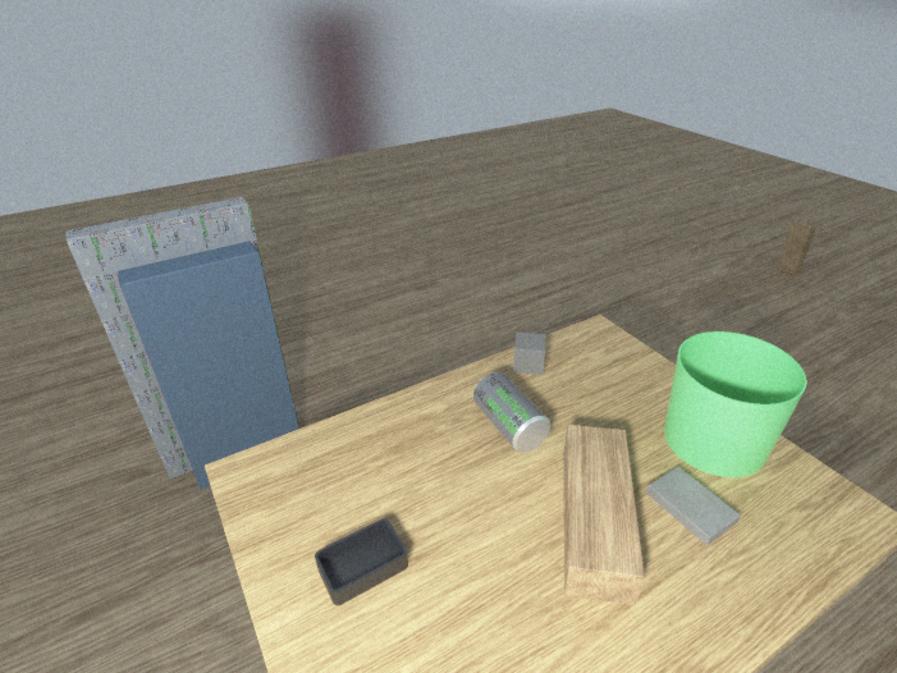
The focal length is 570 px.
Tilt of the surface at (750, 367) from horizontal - 87 degrees
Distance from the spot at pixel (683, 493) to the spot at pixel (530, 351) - 33 centimeters
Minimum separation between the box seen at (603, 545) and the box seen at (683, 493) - 3 centimeters
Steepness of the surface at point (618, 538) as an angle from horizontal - 0 degrees
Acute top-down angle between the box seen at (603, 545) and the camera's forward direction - 10 degrees
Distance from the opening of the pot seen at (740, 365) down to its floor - 14 centimeters
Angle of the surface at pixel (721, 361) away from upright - 3 degrees
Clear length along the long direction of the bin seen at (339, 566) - 9 centimeters
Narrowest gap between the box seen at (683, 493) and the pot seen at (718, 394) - 3 centimeters
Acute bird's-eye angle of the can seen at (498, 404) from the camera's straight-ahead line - 27 degrees
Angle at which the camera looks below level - 35 degrees
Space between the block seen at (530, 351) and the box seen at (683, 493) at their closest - 27 centimeters
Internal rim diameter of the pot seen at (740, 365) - 16 centimeters
